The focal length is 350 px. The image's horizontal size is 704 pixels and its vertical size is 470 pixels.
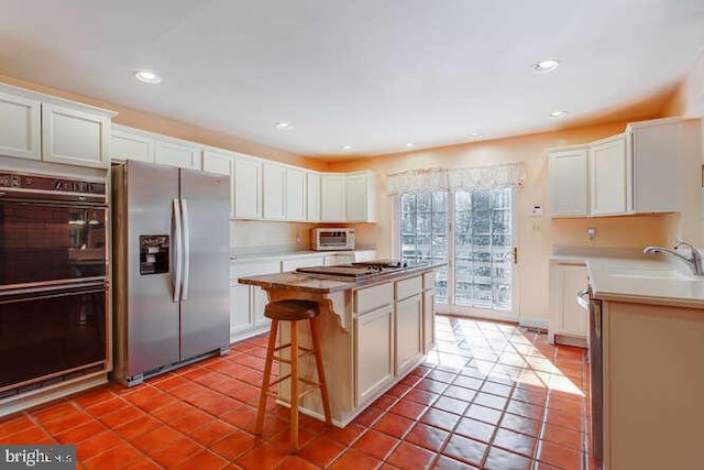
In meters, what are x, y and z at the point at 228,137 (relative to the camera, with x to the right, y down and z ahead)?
(-1.56, -1.24, 4.47)

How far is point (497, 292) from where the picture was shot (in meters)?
4.68

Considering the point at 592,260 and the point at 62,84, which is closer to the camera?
the point at 62,84

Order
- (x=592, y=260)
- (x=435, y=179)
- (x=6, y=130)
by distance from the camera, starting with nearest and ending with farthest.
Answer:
(x=6, y=130)
(x=592, y=260)
(x=435, y=179)

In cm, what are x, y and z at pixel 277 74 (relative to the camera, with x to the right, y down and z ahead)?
(-57, -123, 271)

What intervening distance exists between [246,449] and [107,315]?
5.33 ft

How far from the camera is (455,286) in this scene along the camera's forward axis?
4957 mm

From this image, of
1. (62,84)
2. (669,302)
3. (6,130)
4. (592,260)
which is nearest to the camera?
(669,302)

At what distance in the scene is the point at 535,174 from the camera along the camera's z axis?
14.3 ft

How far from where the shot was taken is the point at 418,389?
2734 millimetres

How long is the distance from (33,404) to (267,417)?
165cm

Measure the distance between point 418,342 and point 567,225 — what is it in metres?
2.47

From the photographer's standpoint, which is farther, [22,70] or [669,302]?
[22,70]

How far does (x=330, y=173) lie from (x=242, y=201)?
177 centimetres

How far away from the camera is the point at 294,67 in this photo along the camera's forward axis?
2.60 meters

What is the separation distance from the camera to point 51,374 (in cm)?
247

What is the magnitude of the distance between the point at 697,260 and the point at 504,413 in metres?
1.52

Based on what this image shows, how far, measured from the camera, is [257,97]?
125 inches

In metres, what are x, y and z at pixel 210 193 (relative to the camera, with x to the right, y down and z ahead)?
(-1.34, -0.40, 3.35)

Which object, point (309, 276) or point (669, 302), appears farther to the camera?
point (309, 276)

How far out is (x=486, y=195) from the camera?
4.75 m

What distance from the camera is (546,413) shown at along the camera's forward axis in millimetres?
2348

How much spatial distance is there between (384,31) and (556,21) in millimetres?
973
